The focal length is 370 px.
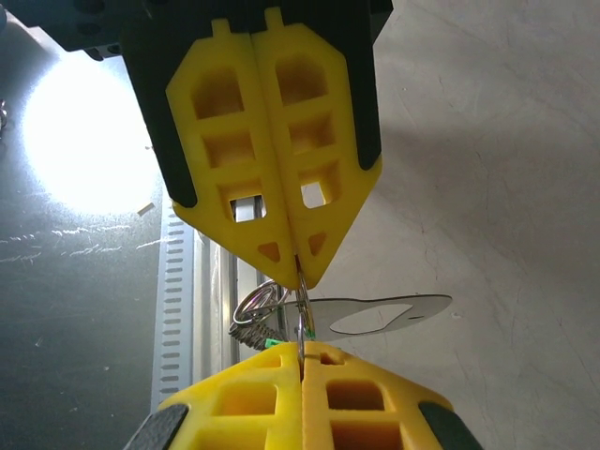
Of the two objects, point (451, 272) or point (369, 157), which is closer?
point (369, 157)

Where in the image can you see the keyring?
(255, 313)

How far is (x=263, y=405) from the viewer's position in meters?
0.07

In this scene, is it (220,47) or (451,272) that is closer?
(220,47)

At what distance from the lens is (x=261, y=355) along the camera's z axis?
8.3 cm

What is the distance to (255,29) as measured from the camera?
0.08 meters

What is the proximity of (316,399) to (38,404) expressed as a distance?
0.42 m

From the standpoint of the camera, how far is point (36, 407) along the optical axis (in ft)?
1.19

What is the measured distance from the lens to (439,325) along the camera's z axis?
0.35 metres

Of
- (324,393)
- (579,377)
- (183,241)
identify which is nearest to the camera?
(324,393)

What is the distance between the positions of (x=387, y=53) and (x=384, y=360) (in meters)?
0.37

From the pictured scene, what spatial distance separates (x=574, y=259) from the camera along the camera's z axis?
1.169 feet

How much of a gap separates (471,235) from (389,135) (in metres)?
0.15

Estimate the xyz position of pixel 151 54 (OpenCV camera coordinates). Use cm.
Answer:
(-3.0, -3.6, 7.6)

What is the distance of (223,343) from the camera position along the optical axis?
0.37m

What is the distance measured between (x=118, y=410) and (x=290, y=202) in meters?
0.37

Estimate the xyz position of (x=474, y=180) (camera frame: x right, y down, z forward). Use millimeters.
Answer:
(194, -50, 397)

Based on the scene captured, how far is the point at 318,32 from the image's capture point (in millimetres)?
78
